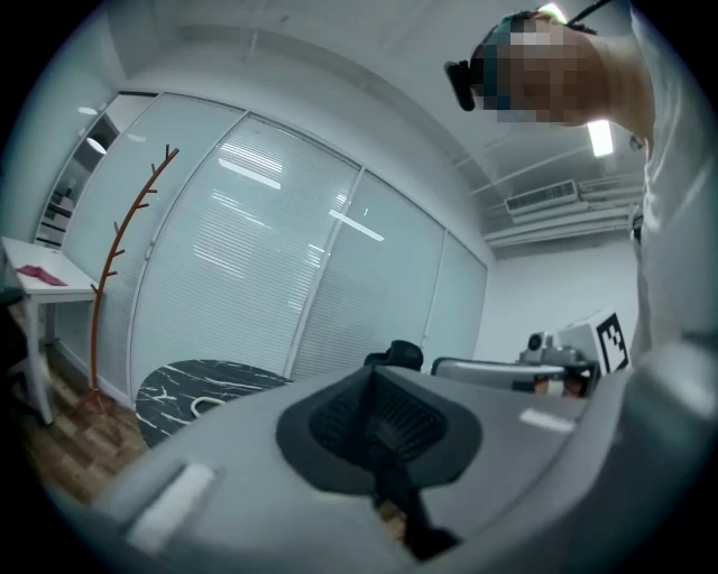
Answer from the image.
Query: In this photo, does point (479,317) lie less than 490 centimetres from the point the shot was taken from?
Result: yes
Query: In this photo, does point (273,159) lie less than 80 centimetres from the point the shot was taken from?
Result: no
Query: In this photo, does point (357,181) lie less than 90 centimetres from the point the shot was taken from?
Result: no
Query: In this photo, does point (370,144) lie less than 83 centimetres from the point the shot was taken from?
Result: no
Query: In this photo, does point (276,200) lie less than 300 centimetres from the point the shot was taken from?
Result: yes
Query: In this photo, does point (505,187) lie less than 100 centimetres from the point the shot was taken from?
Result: no
